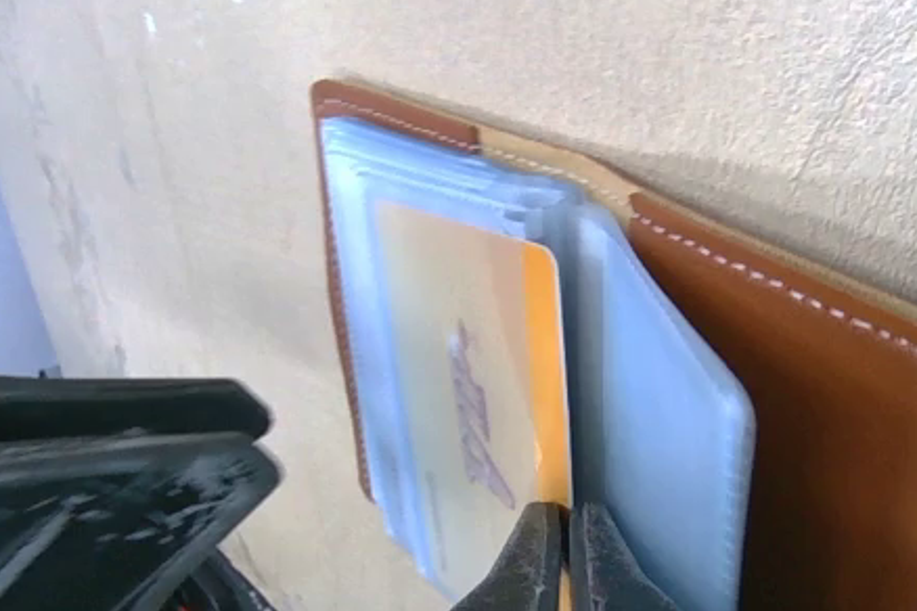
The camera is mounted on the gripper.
### Looking at the gripper, is the card holder at x=876, y=383 off to its left or its right?
Right.

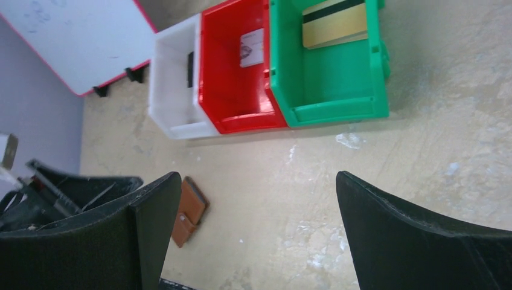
### Looking at the gripper, is the leather cover at x=194, y=203 off to its left or its right?
Left.

